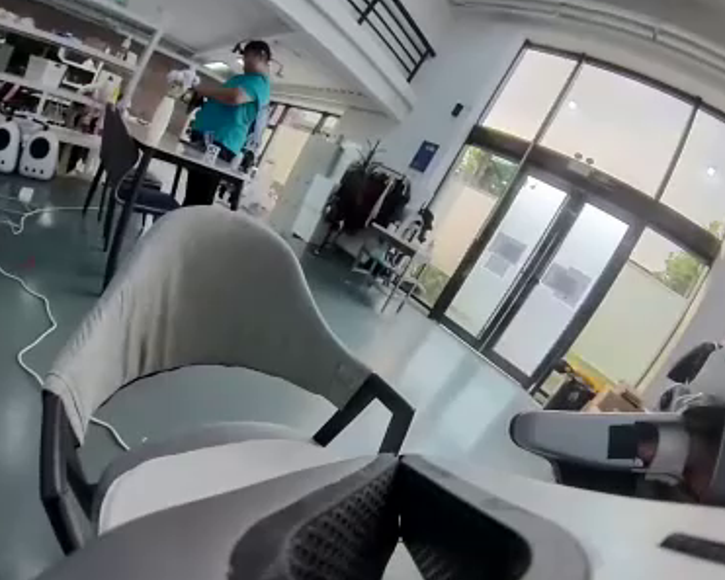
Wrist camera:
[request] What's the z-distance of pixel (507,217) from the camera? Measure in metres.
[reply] Around 3.456 metres.
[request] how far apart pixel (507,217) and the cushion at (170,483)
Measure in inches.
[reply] Around 155.5 inches.
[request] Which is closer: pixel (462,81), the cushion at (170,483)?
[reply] The cushion at (170,483).
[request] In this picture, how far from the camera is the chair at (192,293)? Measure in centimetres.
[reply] Around 44.4 centimetres.
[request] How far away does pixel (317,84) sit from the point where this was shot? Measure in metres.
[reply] Around 5.109 metres.
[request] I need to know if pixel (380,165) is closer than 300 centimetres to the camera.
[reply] No.
